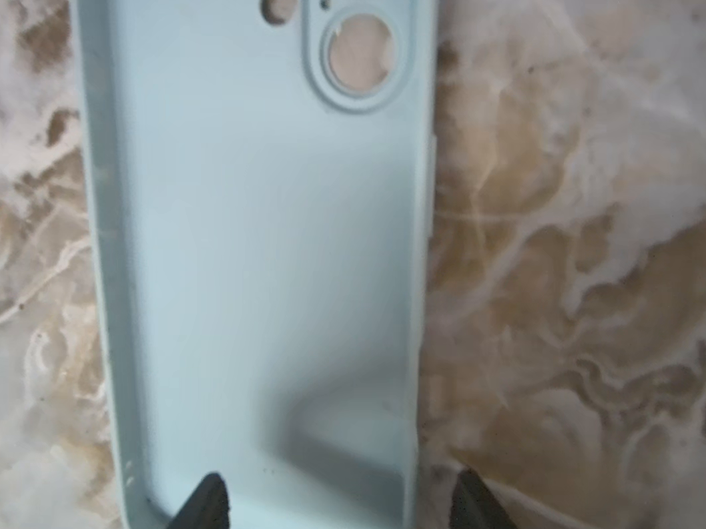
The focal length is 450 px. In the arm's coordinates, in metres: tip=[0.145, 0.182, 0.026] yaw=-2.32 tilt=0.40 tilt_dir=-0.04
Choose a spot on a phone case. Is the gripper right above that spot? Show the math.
Phone case: pixel (263, 175)
Where the gripper would land: (352, 456)
Error right in the picture ≈ -0.020 m
Error up in the picture ≈ 0.062 m
Picture right, in the arm's axes = (cos(yaw), sin(yaw)) = (cos(-2.32), sin(-2.32)) = (-0.681, -0.732)
Picture up, in the arm's axes = (-sin(yaw), cos(yaw)) = (0.732, -0.681)
Move = error right * picture right + error up * picture up = -0.020 * (-0.681, -0.732) + 0.062 * (0.732, -0.681) = (0.059, -0.028) m
New position = tip + move = (0.145, 0.182) + (0.059, -0.028) = (0.204, 0.154) m
Distance to move = sqrt(0.059^2 + (-0.028)^2) = 0.065 m
Lined up (within 0.02 m)? 0.065 >= 0.02, so no
